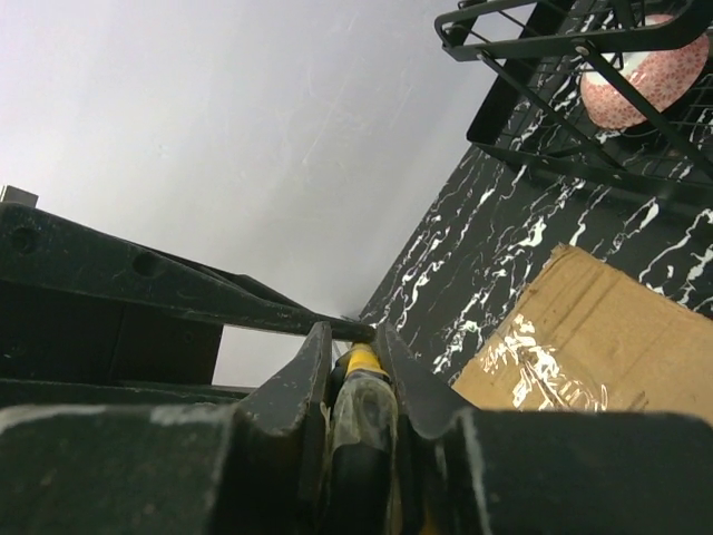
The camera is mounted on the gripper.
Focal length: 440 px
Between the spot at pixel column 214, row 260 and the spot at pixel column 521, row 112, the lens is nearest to the spot at pixel column 521, row 112.
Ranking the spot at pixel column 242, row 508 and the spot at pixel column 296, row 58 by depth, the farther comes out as the spot at pixel column 296, row 58.
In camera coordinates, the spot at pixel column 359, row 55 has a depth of 66.3 cm.
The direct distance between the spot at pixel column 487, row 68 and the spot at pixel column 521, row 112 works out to 15.4 cm.
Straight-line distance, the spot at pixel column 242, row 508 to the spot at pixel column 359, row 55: 71.5 cm.
